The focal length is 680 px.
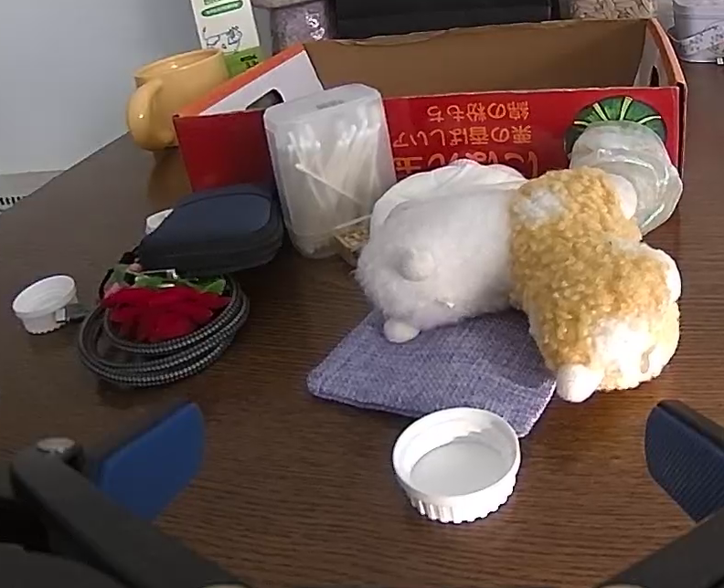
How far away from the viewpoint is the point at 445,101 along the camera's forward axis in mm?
371

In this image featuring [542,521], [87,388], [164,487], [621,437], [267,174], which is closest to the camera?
[164,487]

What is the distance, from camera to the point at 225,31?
2.516ft

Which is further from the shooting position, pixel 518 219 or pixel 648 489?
pixel 518 219

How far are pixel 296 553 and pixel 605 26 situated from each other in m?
0.49

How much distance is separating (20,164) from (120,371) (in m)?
1.18

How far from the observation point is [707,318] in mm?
269

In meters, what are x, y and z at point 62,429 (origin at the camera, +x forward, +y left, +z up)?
(0.287, 0.138, -0.063)

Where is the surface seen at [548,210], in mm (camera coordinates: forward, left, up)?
(255, -72, 32)

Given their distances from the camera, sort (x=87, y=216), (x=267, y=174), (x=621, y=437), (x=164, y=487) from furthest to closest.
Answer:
1. (x=87, y=216)
2. (x=267, y=174)
3. (x=621, y=437)
4. (x=164, y=487)

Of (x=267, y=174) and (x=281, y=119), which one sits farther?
(x=267, y=174)

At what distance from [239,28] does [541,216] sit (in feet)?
2.07

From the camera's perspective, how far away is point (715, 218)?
340 millimetres

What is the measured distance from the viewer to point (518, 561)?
0.625ft

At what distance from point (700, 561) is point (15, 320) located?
0.41 metres

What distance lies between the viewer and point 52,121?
117.3cm

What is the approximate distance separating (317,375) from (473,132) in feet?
0.58

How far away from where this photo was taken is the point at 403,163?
15.80 inches

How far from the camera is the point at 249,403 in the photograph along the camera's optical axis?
0.28 metres

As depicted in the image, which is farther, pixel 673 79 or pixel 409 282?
pixel 673 79

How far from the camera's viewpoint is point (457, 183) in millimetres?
353

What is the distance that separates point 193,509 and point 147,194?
0.35m

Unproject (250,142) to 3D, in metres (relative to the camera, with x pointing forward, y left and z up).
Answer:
(0.427, 0.073, 0.096)
